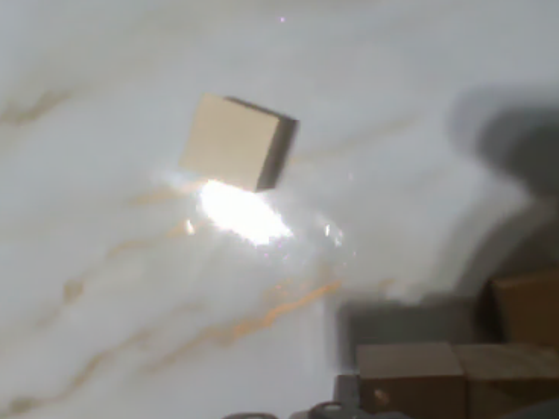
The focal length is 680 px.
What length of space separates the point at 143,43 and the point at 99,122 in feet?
0.120

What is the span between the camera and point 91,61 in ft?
0.945

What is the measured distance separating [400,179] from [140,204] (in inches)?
4.20

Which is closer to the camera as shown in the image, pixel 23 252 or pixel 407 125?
pixel 407 125

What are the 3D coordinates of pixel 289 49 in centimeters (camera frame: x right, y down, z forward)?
(0.4, -6.4, 27.8)

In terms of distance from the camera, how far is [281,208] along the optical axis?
28.1 centimetres

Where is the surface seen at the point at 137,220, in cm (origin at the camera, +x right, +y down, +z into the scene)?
(-5.8, 0.5, 28.8)

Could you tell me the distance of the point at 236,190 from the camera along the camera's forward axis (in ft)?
0.929

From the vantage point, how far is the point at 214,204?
284mm

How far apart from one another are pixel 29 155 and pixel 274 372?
5.27 inches

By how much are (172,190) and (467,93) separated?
12.6 cm

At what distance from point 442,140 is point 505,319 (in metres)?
0.075

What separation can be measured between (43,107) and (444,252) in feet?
0.569

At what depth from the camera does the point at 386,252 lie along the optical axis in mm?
277

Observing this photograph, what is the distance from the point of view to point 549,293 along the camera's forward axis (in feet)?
0.796

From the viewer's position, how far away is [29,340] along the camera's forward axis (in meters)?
0.295

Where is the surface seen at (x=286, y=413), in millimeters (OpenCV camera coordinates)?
(3, 85, 284)

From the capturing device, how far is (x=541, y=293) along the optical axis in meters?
0.243

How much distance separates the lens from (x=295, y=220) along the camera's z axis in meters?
0.281
